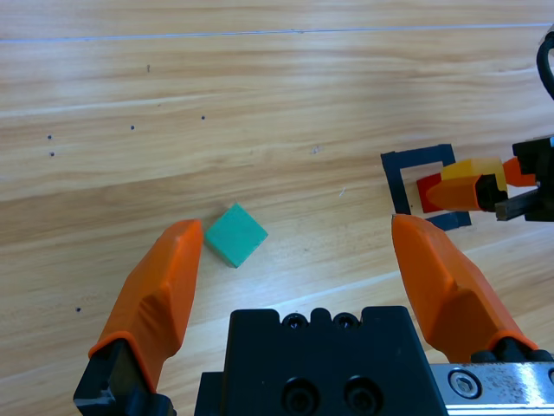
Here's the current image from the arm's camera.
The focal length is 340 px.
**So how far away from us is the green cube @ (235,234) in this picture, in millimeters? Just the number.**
288

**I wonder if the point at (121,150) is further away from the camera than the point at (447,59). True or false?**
false

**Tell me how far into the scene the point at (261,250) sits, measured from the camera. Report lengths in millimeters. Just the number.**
334

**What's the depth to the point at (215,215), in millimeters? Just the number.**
327

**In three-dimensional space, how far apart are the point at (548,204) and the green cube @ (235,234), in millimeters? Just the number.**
247

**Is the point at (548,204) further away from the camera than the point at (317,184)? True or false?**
false

